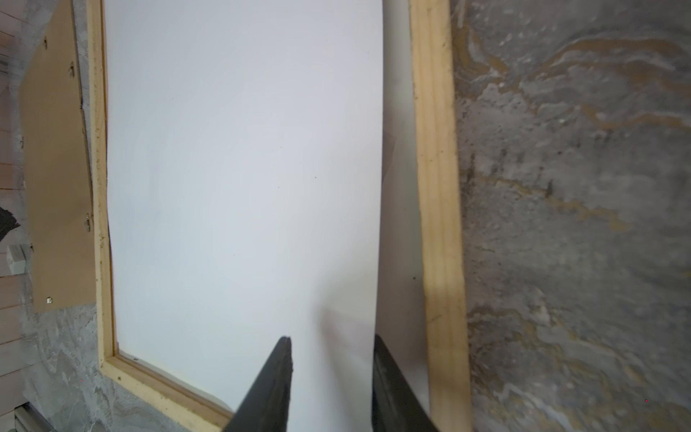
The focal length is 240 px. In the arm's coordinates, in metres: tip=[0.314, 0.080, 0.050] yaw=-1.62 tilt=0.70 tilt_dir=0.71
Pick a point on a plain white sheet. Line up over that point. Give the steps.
Plain white sheet: pixel (245, 84)
Going straight down, the gripper lands at: (363, 314)
Offset right in the picture ≈ -0.060 m
Offset up in the picture ≈ 0.119 m
Picture right, in the arm's axes = (cos(yaw), sin(yaw)) = (cos(-1.62), sin(-1.62)) = (-0.049, -0.999)
Picture up, in the arm's axes = (-sin(yaw), cos(yaw)) = (0.999, -0.049)
Move = offset right × picture right + offset up × picture up = -0.060 × (-0.049, -0.999) + 0.119 × (0.999, -0.049) = (0.122, 0.054) m
New position = tip + move = (0.314, 0.080) + (0.122, 0.054) = (0.436, 0.134) m
Distance to move = √(0.122² + 0.054²) = 0.133 m
Lined up before moving (within 0.02 m)? 0.133 ≥ 0.02, so no
